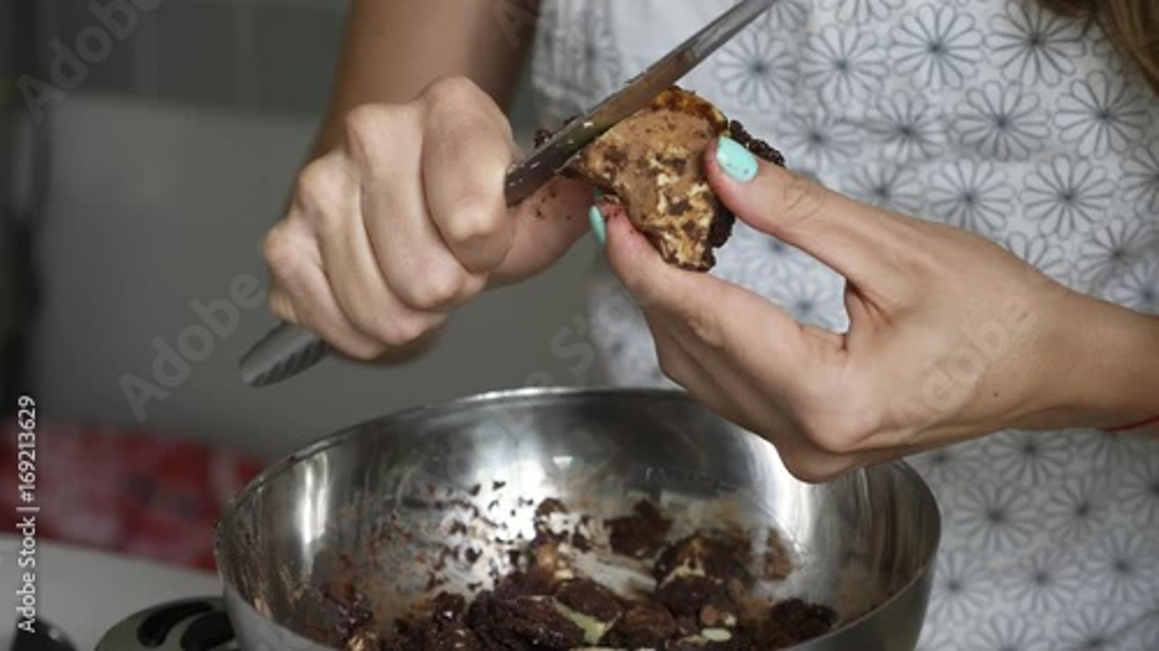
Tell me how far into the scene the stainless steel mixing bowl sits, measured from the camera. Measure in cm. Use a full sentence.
The estimated depth of the stainless steel mixing bowl from the camera is 84.7 cm.
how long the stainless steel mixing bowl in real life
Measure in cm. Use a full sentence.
Based on the photo, the length of the stainless steel mixing bowl is estimated at 23.5 cm.
